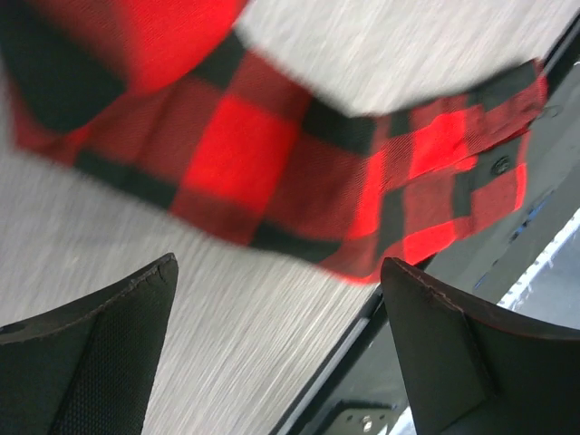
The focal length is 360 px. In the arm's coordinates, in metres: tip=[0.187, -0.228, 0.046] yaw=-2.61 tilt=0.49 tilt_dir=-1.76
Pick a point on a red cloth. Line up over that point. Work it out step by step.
Red cloth: at (204, 131)
Where the gripper would land: (260, 224)
Gap right in the image ≈ -0.022 m
Gap up in the image ≈ 0.049 m
Image right, in the arm's axes = (cos(yaw), sin(yaw)) = (cos(-2.61), sin(-2.61)) = (-0.862, -0.507)
Image up, in the arm's axes = (-sin(yaw), cos(yaw)) = (0.507, -0.862)
Move = gap right × image right + gap up × image up = -0.022 × (-0.862, -0.507) + 0.049 × (0.507, -0.862) = (0.044, -0.031) m
Goal = tip + move = (0.187, -0.228) + (0.044, -0.031) = (0.231, -0.259) m
Distance to move = √(0.044² + (-0.031)²) = 0.054 m
Already lined up (within 0.02 m)? 0.054 ≥ 0.02, so no
